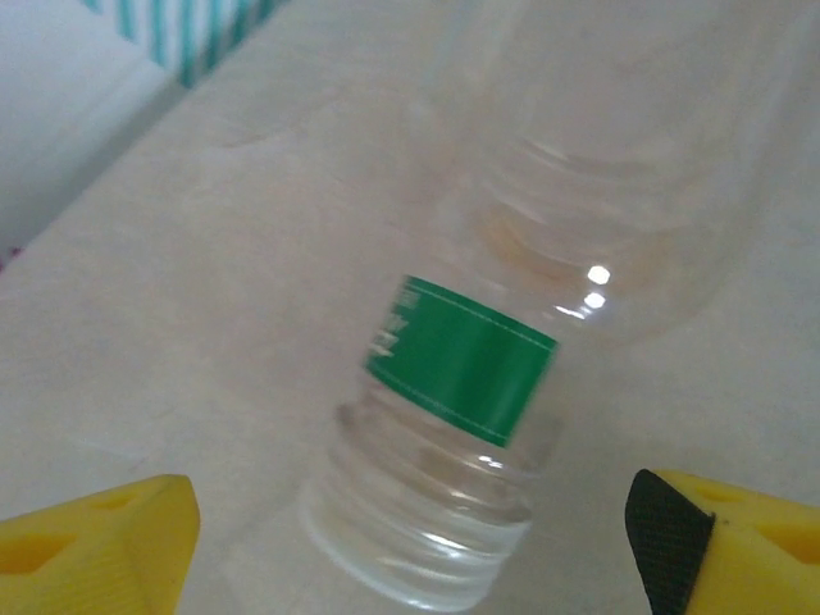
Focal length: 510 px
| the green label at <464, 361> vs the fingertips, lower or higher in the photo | Higher. |
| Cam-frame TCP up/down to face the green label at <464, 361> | Up. |
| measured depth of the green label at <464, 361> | 7.7cm. |
